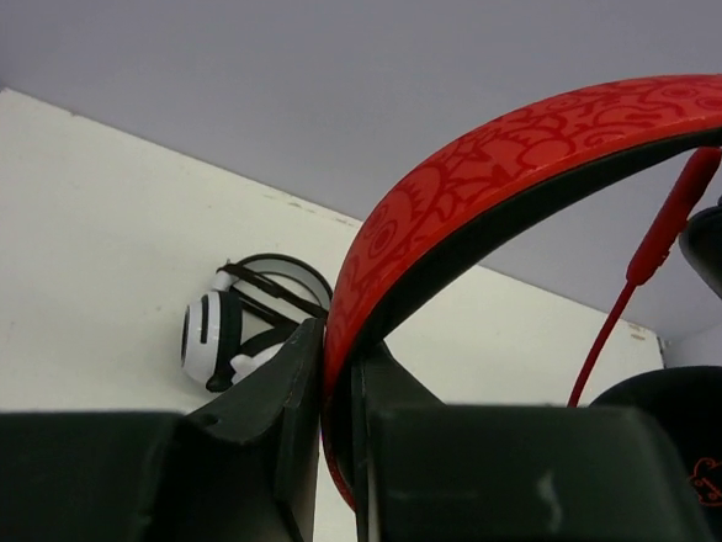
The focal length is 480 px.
> At what distance from the camera does pixel (x=514, y=0) appear, in m? Leave out the unit.
0.470
> Measure pixel (x=514, y=0) to pixel (x=86, y=404), straight line. Use m. Leave out the unit.
0.586
> distance camera pixel (x=424, y=229)
Use m. Leave out the unit.
0.092
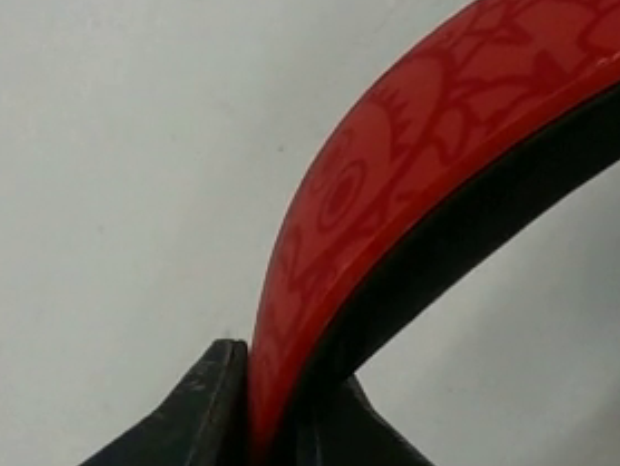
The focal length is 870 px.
> At what distance from the camera does pixel (x=119, y=32) appear, in m? Leave out the unit.
0.303
> Measure pixel (x=134, y=199) to pixel (x=529, y=451), straight line. Use m. Leave out the unit.
0.158
> distance camera pixel (x=299, y=460)
Use m. Leave out the unit.
0.093
